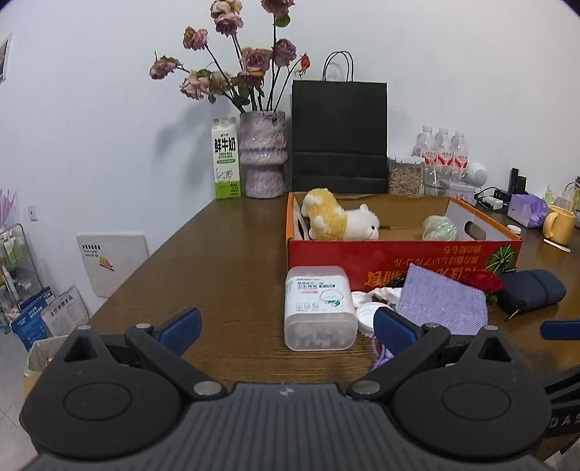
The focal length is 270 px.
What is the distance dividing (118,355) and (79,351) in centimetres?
1.6

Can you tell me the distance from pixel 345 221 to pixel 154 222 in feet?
2.533

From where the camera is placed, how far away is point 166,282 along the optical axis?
1.136 ft

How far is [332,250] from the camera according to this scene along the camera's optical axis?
0.924 feet

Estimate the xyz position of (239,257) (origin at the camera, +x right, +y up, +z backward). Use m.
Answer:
(-0.075, -0.022, -0.415)

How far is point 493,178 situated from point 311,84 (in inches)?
28.14

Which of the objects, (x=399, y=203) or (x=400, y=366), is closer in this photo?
(x=400, y=366)

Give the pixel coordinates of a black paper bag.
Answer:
(339, 138)

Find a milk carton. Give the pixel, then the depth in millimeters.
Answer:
(227, 159), 720 millimeters

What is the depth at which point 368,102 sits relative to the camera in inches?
24.18

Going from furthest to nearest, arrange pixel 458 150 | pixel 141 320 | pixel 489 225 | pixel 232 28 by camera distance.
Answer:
pixel 458 150, pixel 232 28, pixel 489 225, pixel 141 320

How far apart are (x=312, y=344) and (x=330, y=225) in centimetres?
21.9

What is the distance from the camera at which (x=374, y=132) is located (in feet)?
2.108

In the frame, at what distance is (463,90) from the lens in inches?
25.42

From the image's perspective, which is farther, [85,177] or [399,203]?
[85,177]

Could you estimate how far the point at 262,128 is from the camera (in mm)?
654

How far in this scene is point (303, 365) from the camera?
0.219 m

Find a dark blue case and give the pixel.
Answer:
(531, 294)

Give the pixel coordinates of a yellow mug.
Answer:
(560, 226)

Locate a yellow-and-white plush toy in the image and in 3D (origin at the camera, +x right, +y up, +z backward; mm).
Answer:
(337, 221), at (76, 33, -410)

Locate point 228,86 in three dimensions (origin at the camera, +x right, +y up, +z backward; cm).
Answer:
(-16.1, 42.6, -63.7)

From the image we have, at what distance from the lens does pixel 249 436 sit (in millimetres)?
43

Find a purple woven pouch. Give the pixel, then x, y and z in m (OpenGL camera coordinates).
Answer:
(440, 304), at (0.143, -0.058, -0.219)
